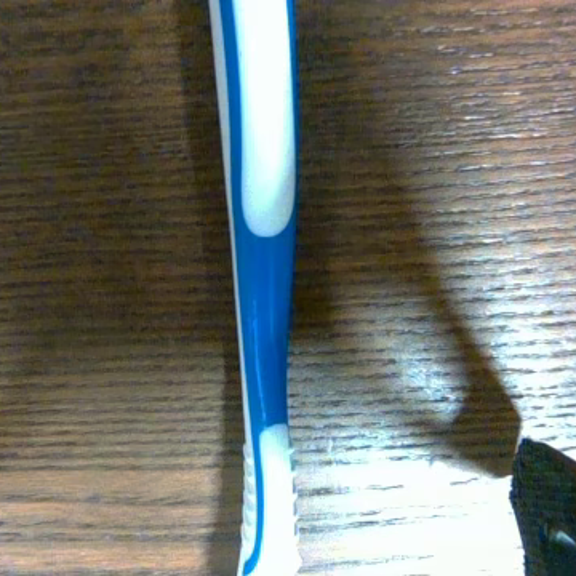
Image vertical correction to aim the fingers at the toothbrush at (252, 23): up
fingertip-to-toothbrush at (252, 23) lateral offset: right by 0.3 cm
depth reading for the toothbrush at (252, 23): 6.3 cm
